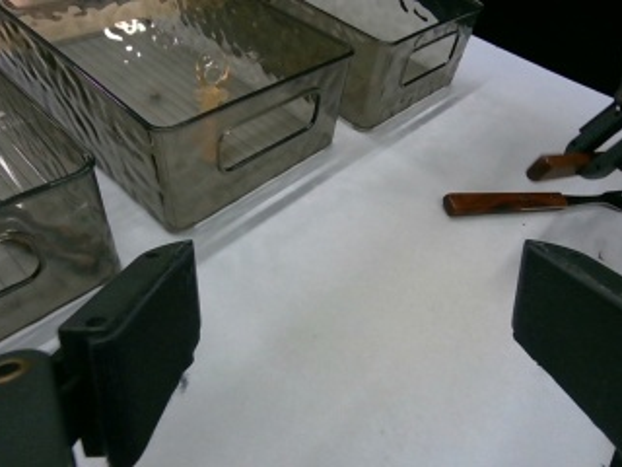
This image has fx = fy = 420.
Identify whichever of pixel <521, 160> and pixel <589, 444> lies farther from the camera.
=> Pixel <521, 160>
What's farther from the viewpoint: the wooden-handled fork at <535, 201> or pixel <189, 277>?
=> The wooden-handled fork at <535, 201>
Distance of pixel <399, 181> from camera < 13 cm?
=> Nope
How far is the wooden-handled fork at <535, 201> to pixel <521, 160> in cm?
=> Approximately 5.9 cm
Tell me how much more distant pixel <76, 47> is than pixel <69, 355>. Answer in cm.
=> Approximately 31.2 cm
